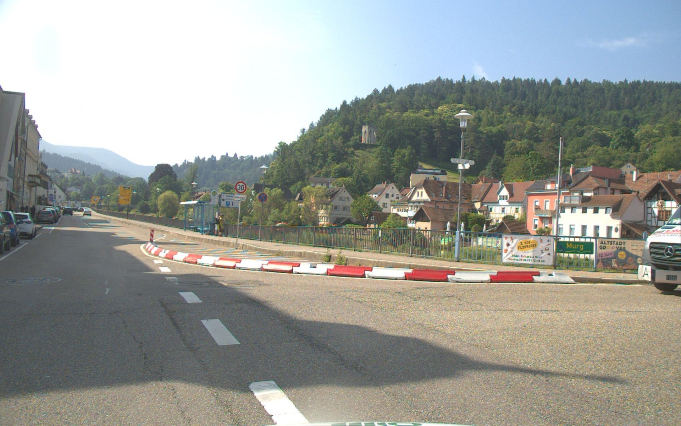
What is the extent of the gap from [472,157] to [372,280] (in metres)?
6.00

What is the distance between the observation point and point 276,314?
8.25 metres

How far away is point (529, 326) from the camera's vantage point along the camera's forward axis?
760 centimetres

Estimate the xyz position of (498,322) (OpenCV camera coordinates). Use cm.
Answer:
(207, 147, 781)

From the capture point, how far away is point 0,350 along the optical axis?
6004 millimetres

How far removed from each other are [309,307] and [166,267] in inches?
324

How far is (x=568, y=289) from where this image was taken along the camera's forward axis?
39.0ft

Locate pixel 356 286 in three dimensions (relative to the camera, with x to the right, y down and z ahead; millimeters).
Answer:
(213, 1518, 11859)

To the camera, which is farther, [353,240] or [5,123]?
[5,123]

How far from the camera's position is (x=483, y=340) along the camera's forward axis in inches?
267

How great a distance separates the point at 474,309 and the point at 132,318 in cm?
499

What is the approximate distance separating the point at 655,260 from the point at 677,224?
1.07 m

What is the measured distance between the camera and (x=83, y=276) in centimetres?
1285

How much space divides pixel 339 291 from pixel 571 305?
13.4 feet

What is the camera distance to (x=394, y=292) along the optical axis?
35.5 ft

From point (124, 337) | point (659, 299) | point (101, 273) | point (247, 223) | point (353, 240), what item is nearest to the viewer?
point (124, 337)

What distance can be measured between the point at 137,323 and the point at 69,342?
3.47 feet

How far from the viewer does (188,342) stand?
653 cm

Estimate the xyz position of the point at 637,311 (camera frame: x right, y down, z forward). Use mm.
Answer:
(4593, 1523, 9032)

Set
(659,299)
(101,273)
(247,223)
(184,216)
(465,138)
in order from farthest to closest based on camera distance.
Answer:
(184,216) > (247,223) > (465,138) > (101,273) > (659,299)

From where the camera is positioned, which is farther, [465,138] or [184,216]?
[184,216]

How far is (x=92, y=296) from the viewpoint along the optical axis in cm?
959

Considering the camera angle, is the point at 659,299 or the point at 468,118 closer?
the point at 659,299
